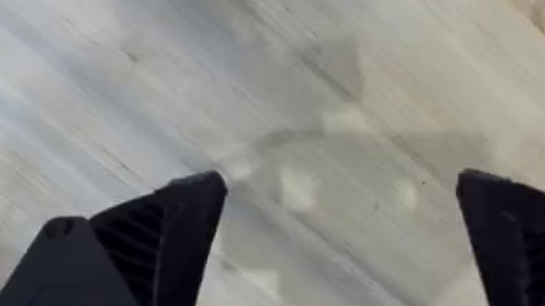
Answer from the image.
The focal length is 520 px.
Operator: Depth of the spot at pixel x=435, y=305 from the viewer in centimeters?
Robot: 38.2 centimetres
Operator: Along the viewing direction, how far away is the spot at pixel x=445, y=151 in centimeters?
Robot: 37.3 centimetres
Operator: How far is the spot at pixel x=391, y=160 from me, looking through this camera in centimeters?
Robot: 37.4 centimetres
Operator: Any idea how far the spot at pixel x=445, y=151 is from the spot at pixel x=435, y=305 in centimeters?
Robot: 11.8 centimetres
